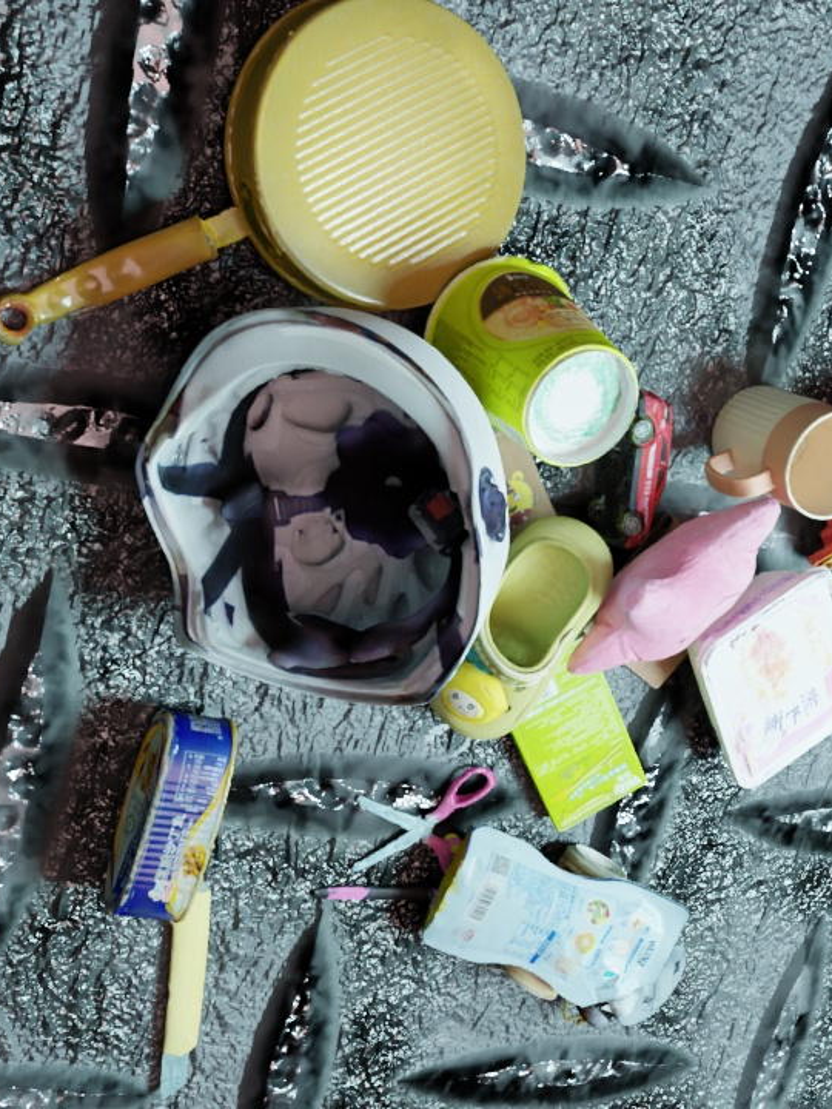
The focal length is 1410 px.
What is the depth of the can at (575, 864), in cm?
115.5
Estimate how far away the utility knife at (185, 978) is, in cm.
103.5
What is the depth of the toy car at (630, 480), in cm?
105.0
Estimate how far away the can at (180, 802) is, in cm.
95.7
